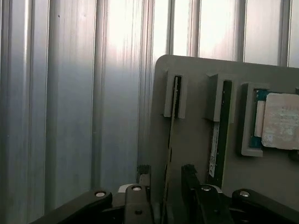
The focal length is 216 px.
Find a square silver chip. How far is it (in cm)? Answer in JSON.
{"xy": [287, 120], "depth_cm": 16.4}
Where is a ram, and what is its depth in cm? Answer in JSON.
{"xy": [170, 132], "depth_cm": 15.9}
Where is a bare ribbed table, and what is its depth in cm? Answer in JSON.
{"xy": [78, 78], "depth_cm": 18.1}
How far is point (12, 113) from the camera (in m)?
0.18
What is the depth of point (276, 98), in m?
0.16
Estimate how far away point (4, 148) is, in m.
0.18
